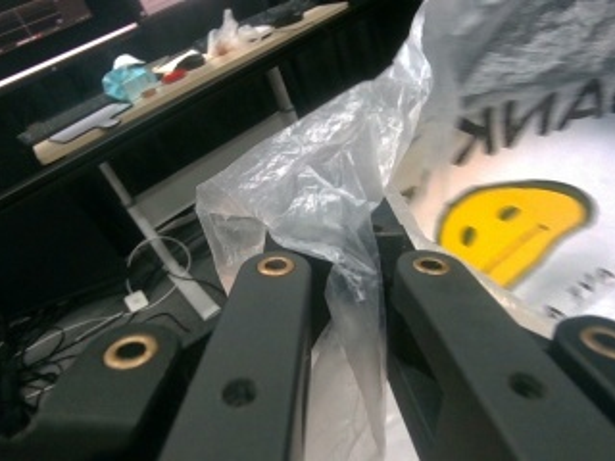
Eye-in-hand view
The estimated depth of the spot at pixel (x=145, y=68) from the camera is 45 inches.
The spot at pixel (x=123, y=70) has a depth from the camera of 45 inches.
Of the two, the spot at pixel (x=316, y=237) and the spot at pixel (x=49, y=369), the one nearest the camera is the spot at pixel (x=316, y=237).
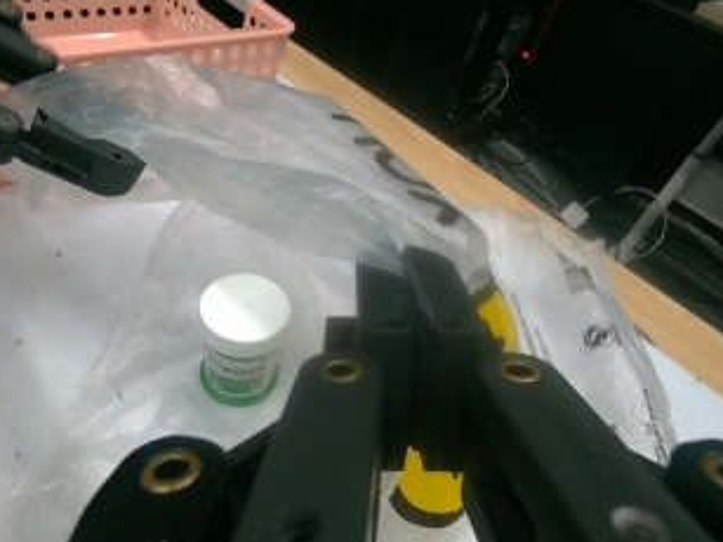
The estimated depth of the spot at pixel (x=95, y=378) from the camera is 10 inches.
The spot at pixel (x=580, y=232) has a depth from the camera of 65 inches.
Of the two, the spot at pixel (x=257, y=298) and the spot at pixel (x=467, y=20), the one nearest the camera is the spot at pixel (x=257, y=298).
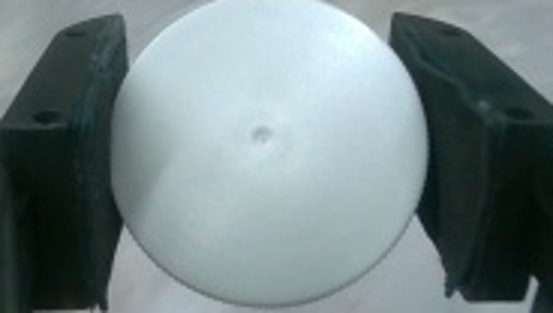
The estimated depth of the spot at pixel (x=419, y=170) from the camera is 4 inches.
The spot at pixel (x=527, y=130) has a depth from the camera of 3 inches.
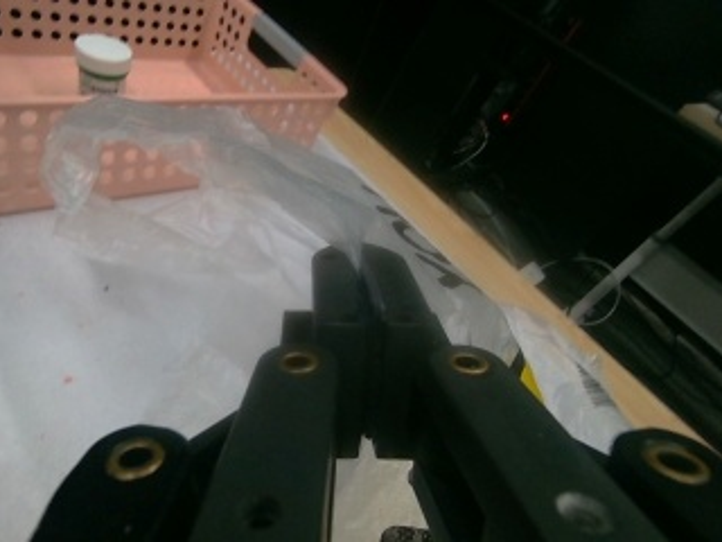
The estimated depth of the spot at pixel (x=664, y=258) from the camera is 58 inches.
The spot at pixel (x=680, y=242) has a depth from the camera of 57 inches.
